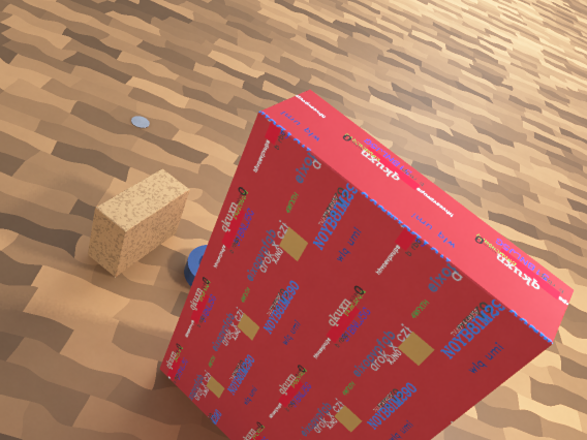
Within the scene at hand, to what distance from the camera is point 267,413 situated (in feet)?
1.481

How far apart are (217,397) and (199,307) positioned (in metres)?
0.097

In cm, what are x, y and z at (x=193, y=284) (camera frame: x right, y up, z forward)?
(-7.9, -5.1, 43.5)

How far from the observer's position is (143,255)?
0.607 m

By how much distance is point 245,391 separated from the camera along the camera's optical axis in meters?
0.457

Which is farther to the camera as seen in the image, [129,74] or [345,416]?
[129,74]

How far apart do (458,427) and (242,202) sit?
0.403 m

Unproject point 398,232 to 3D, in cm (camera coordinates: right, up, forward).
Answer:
(5.7, -0.7, 30.0)

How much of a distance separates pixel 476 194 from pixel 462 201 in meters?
0.049

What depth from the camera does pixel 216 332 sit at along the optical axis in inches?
17.50

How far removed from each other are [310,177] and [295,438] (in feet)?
0.773

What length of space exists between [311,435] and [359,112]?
0.684m

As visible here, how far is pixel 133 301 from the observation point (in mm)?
569

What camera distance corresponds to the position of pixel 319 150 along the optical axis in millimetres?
317

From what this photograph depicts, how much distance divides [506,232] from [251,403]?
602 mm

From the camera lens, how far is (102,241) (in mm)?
559

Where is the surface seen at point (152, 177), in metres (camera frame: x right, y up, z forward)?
(-0.151, 0.046, 0.593)

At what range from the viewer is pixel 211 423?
510 mm

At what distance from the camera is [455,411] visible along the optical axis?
0.331 m
